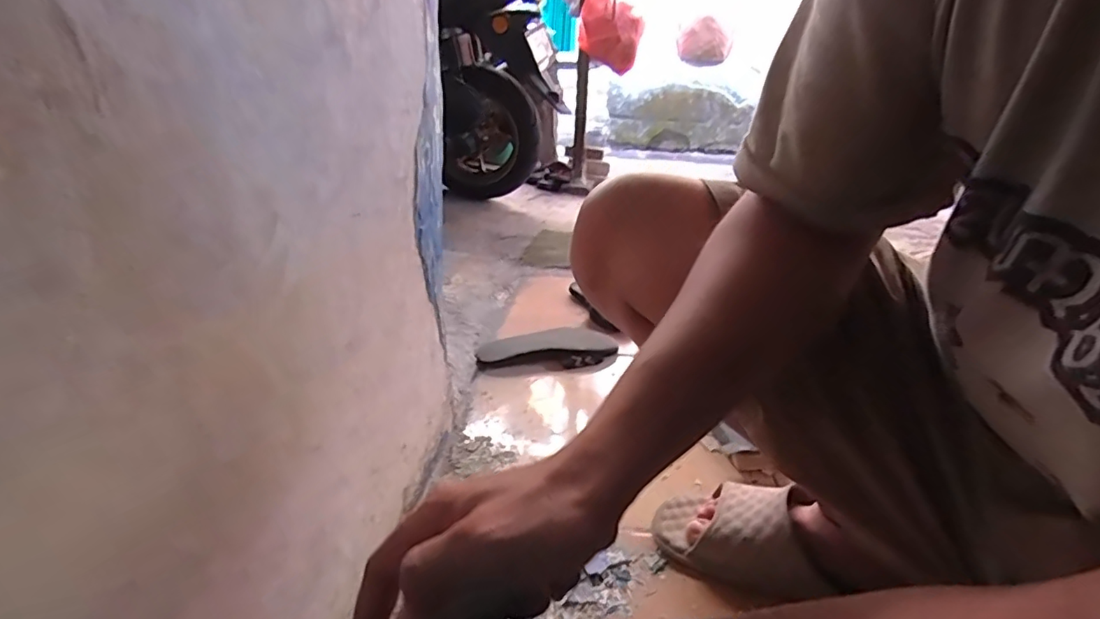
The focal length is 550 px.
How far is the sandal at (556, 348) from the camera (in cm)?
90.4
